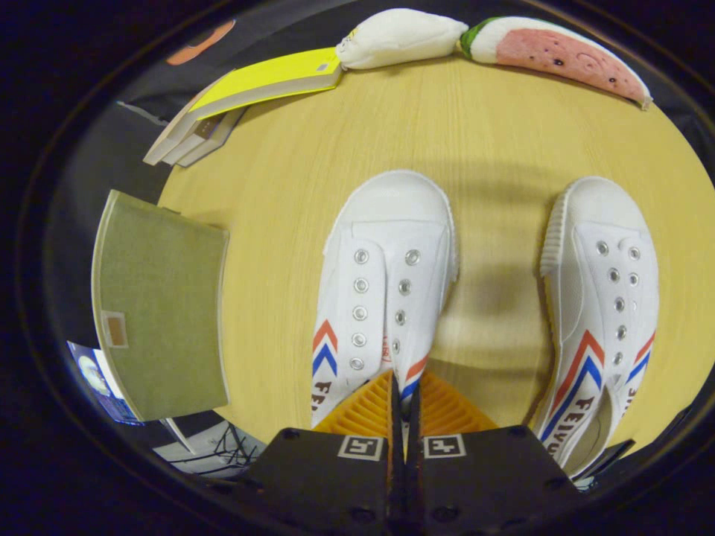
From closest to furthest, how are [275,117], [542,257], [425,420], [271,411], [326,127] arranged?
1. [425,420]
2. [542,257]
3. [271,411]
4. [326,127]
5. [275,117]

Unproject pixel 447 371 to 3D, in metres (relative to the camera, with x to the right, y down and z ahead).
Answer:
(0.055, 0.077, 0.133)

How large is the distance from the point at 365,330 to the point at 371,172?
0.137 meters

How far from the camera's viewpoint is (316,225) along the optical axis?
192 millimetres

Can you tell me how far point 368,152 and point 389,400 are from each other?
0.682ft

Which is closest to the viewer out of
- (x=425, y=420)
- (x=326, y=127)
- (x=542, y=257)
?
(x=425, y=420)

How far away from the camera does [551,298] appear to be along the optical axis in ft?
0.324

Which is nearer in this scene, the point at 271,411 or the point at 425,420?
the point at 425,420

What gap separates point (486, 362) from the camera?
0.122 meters

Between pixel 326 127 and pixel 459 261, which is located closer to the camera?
pixel 459 261

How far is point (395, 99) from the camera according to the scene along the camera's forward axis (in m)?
0.191

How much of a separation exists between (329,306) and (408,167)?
12.9cm

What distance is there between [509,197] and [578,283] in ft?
0.261

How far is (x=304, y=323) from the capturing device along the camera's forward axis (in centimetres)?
18.1

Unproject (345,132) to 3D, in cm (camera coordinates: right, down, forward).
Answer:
(-2.0, -15.6, 20.6)

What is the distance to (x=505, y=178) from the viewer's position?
0.132 meters

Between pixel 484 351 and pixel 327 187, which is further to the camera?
pixel 327 187

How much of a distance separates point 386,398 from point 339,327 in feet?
0.187

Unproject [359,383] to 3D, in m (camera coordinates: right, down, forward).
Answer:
(-0.002, 0.081, 0.133)

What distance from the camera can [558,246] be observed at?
0.096 metres

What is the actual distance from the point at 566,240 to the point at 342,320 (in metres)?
0.142

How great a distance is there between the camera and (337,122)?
217 mm

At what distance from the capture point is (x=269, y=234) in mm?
217
